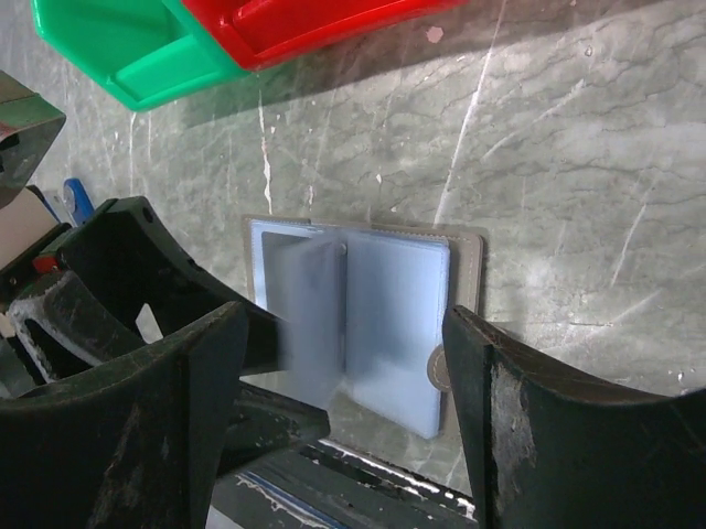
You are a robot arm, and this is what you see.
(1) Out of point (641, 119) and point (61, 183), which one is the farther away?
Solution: point (61, 183)
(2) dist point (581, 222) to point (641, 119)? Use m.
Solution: 0.040 metres
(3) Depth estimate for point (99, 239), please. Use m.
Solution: 0.179 metres
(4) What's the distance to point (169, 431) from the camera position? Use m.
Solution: 0.092 metres
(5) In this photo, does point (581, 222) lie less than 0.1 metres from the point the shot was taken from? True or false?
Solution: false
